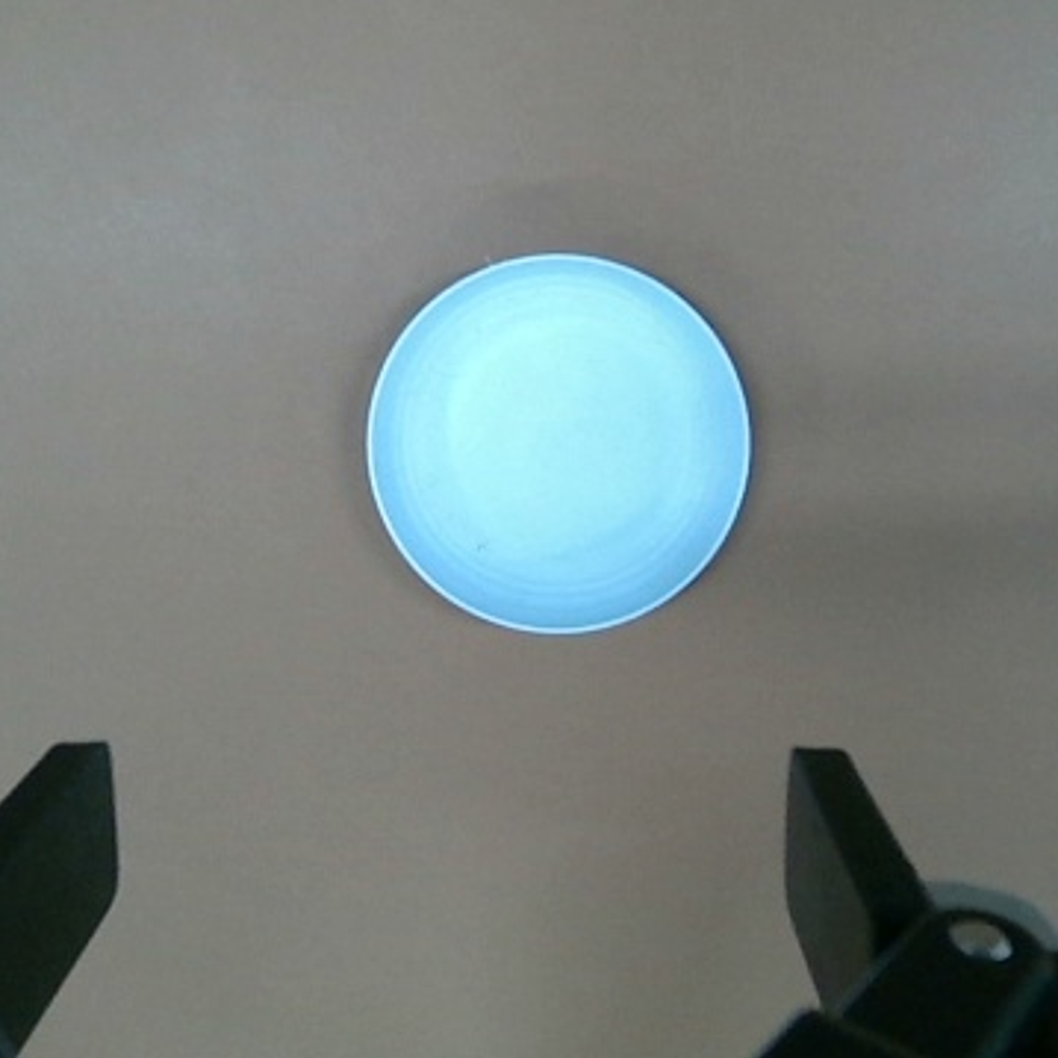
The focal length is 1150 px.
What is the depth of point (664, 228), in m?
0.61
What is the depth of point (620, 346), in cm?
60.7
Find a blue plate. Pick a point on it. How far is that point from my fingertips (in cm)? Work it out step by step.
Where the fingertips would meet: pixel (450, 815), depth: about 16.4 cm
Blue plate: pixel (561, 408), depth: about 61.2 cm
Forward = object depth - fingertip depth = 61.2 - 16.4 = 44.8 cm
Right of the fingertips: about 3.1 cm
Down from the fingertips: about -4.9 cm
Distance = sqrt(forward^2 + right^2 + down^2) = sqrt(44.8^2 + 3.1^2 + (-4.9)^2) = 45.2 cm
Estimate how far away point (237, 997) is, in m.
0.66
